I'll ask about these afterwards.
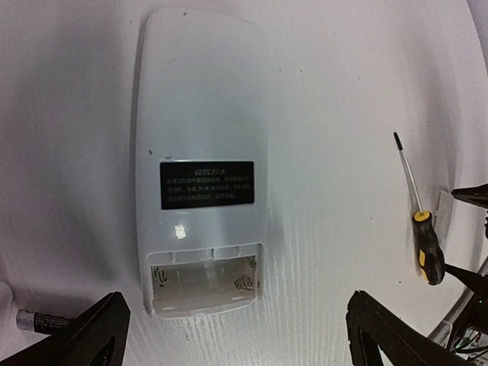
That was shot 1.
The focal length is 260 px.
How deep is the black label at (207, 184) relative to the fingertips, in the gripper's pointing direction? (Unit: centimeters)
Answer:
2.6 centimetres
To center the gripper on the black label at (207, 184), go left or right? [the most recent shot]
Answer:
Left
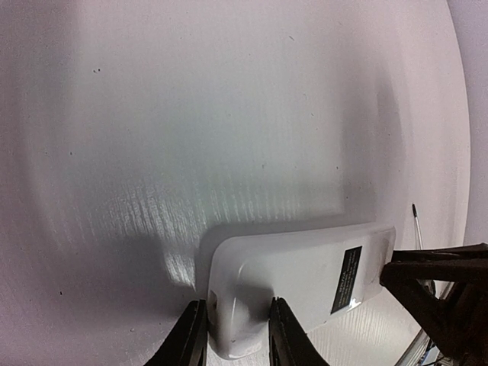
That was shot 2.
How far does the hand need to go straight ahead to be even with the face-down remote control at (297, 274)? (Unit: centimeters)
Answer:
1.1 centimetres
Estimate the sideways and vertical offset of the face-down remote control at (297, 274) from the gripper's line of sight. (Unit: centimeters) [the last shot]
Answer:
2.5 centimetres to the right, 1.0 centimetres up
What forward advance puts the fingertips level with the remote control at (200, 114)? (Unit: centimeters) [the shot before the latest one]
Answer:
3.6 centimetres
